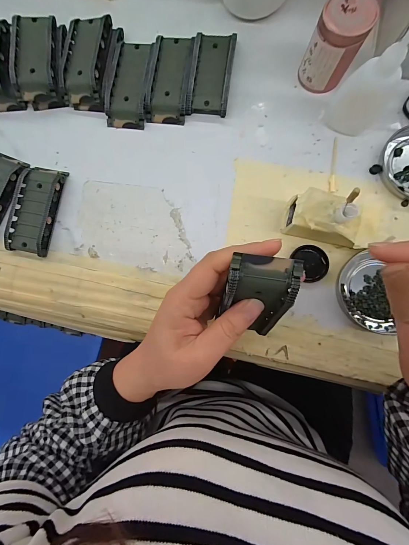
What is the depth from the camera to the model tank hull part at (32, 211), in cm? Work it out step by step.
Opposite edges: (45, 168), (23, 251)
Real span across the line of sight ≈ 9.3 cm
Span in the image = √((45 − 23)² + (251 − 168)²) = 86 px
Focal length ≈ 270 px
Distance from the camera = focal length × real span ÷ span in the image = 270 × 9.3 ÷ 86 = 29.2 cm
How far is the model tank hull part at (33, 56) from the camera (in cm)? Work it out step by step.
Opposite edges: (33, 17), (34, 108)
Real span across the line of sight ≈ 10.5 cm
Span in the image = √((34 − 33)² + (108 − 17)²) = 91 px
Distance from the camera = focal length × real span ÷ span in the image = 270 × 10.5 ÷ 91 = 31.2 cm
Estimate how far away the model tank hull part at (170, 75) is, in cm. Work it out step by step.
Opposite edges: (174, 38), (163, 124)
Real span across the line of sight ≈ 9.5 cm
Span in the image = √((174 − 163)² + (124 − 38)²) = 87 px
Distance from the camera = focal length × real span ÷ span in the image = 270 × 9.5 ÷ 87 = 29.5 cm
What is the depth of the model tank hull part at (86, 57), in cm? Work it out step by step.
Opposite edges: (89, 19), (79, 110)
Real span across the line of sight ≈ 10.3 cm
Span in the image = √((89 − 79)² + (110 − 19)²) = 92 px
Distance from the camera = focal length × real span ÷ span in the image = 270 × 10.3 ÷ 92 = 30.2 cm
